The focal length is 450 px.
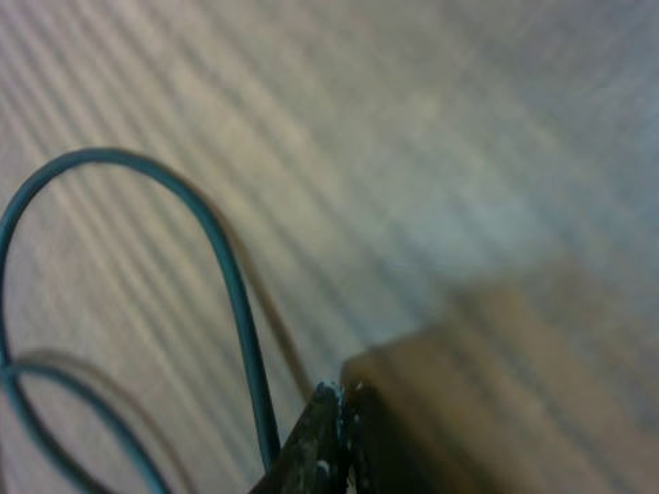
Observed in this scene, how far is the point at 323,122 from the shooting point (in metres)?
0.098

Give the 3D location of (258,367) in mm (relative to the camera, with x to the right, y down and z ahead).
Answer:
(-17, 29, 109)

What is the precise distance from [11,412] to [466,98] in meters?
0.185

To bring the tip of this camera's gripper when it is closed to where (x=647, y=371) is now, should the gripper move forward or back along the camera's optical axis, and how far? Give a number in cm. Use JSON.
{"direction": "back", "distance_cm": 2.3}

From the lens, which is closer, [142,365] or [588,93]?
[588,93]

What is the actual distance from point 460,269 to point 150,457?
0.351ft

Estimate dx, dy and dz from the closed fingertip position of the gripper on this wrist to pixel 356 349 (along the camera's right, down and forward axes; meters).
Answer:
(0.000, -0.012, 0.003)

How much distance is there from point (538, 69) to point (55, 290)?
0.152 m

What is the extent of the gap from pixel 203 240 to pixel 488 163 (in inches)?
2.85

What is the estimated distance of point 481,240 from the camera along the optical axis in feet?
0.274

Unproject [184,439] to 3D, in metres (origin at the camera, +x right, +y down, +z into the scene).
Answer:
(-0.040, 0.053, 0.125)

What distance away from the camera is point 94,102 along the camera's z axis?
0.437 feet

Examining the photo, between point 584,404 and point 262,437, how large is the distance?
0.233ft

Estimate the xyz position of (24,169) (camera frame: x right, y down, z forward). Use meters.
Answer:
(-0.101, -0.026, 0.152)

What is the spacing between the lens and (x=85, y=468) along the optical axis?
0.148 metres

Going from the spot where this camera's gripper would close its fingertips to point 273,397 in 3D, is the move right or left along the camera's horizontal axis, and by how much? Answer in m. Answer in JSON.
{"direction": "left", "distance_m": 0.019}

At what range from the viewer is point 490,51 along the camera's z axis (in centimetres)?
8.0

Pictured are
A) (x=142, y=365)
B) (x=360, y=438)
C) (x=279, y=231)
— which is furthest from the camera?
(x=142, y=365)

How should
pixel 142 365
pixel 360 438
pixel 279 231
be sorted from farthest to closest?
pixel 142 365, pixel 279 231, pixel 360 438

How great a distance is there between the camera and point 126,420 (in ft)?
0.446

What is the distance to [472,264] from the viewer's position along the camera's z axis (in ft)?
0.277

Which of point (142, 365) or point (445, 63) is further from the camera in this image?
point (142, 365)

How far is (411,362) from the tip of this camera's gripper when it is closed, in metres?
0.016

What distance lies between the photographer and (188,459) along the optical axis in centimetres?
12.5

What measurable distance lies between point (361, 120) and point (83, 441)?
13.5 centimetres

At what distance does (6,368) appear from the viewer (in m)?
0.162
